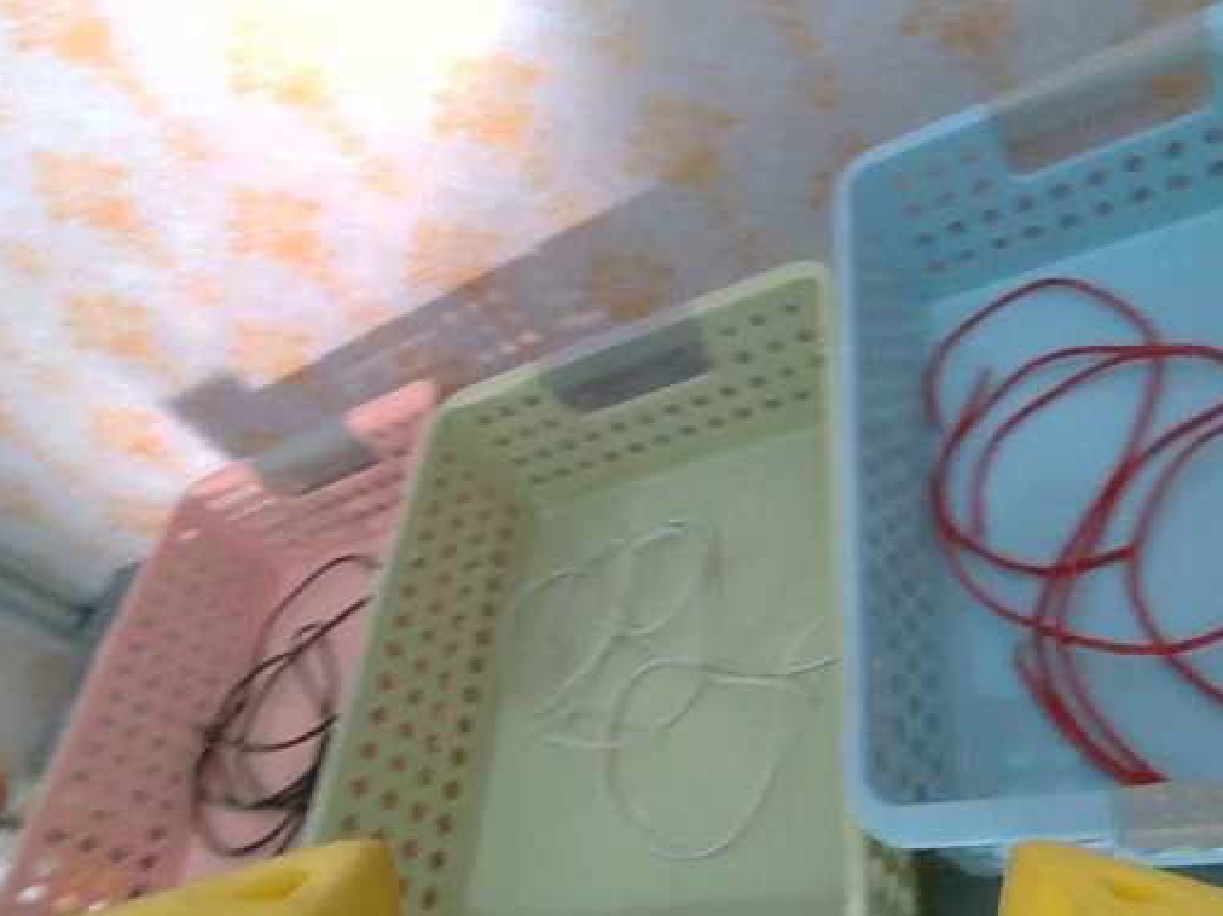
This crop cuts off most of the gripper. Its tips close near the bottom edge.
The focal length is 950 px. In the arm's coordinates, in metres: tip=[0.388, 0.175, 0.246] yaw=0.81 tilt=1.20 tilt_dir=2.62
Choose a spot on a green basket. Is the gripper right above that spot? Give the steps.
Green basket: at (472, 760)
Going straight down, the gripper lands: below the picture
Gap right in the picture ≈ -0.234 m
Gap up in the picture ≈ 0.151 m
Picture right, in the arm's axes = (cos(yaw), sin(yaw)) = (cos(0.81), sin(0.81)) = (0.689, 0.724)
Picture up, in the arm's axes = (-sin(yaw), cos(yaw)) = (-0.724, 0.689)
Move = gap right * picture right + gap up * picture up = -0.234 * (0.689, 0.724) + 0.151 * (-0.724, 0.689) = (-0.271, -0.065) m
New position = tip + move = (0.388, 0.175) + (-0.271, -0.065) = (0.117, 0.110) m
Length of the move = sqrt((-0.271)^2 + (-0.065)^2) = 0.279 m
Lined up (within 0.02 m)? 0.279 >= 0.02, so no
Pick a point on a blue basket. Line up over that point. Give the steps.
Blue basket: at (931, 443)
Going straight down, the gripper lands: below the picture
Gap right in the picture ≈ -0.014 m
Gap up in the picture ≈ 0.249 m
Picture right, in the arm's axes = (cos(yaw), sin(yaw)) = (cos(0.81), sin(0.81)) = (0.689, 0.724)
Picture up, in the arm's axes = (-sin(yaw), cos(yaw)) = (-0.724, 0.689)
Move = gap right * picture right + gap up * picture up = -0.014 * (0.689, 0.724) + 0.249 * (-0.724, 0.689) = (-0.190, 0.161) m
New position = tip + move = (0.388, 0.175) + (-0.190, 0.161) = (0.198, 0.336) m
Length of the move = sqrt((-0.190)^2 + 0.161^2) = 0.249 m
Lined up before the move (within 0.02 m)? 0.249 >= 0.02, so no
